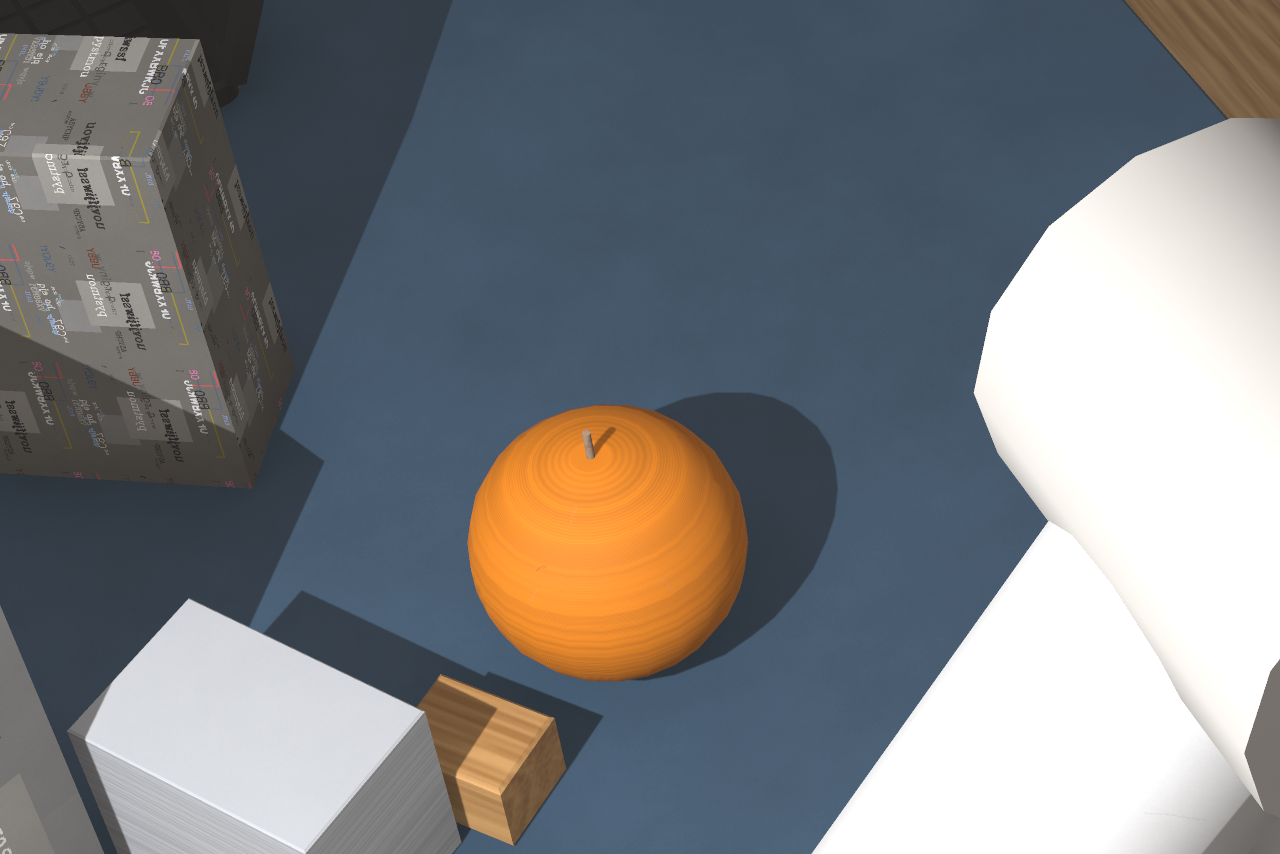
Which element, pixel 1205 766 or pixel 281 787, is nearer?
pixel 1205 766

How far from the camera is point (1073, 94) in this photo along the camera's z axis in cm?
113.3

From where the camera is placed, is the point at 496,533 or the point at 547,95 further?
the point at 547,95

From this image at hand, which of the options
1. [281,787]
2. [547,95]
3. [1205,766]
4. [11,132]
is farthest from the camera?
[547,95]

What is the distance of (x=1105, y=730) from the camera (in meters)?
0.575

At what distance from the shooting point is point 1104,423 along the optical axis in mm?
558

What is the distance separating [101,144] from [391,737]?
200 millimetres

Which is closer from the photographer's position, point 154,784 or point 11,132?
point 154,784

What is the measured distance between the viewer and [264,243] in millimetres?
1132

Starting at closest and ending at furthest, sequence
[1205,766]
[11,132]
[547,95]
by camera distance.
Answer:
1. [1205,766]
2. [11,132]
3. [547,95]

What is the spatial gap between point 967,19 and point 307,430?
11.37 inches

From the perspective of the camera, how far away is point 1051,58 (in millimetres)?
1147

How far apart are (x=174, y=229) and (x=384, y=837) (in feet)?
0.647

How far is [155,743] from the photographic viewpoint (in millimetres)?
904

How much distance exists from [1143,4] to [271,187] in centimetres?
147.3

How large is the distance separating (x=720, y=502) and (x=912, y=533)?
86mm

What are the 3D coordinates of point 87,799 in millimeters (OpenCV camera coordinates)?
(-166, 112, 975)

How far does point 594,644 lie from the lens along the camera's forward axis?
0.938 metres

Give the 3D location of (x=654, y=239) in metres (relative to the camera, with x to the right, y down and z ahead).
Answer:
(0.005, -0.064, 1.110)

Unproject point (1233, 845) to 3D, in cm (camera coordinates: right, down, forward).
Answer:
(10.9, 7.7, 59.4)

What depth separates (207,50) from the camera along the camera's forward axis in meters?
1.187

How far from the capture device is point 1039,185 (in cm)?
110.4

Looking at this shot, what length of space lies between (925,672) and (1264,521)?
1.463 feet
